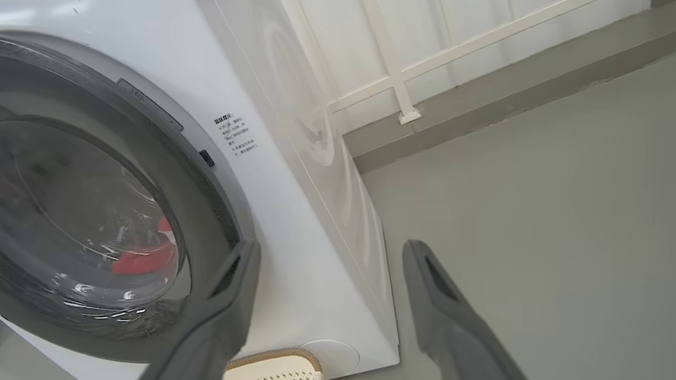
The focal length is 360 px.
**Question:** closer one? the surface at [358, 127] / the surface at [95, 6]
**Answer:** the surface at [95, 6]

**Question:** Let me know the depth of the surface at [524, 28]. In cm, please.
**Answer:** 107.5 centimetres

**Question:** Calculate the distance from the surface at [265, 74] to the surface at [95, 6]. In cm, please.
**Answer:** 18.0 centimetres

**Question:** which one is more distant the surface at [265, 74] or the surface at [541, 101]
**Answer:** the surface at [541, 101]

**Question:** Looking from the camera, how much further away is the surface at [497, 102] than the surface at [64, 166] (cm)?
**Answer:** 60.9 centimetres

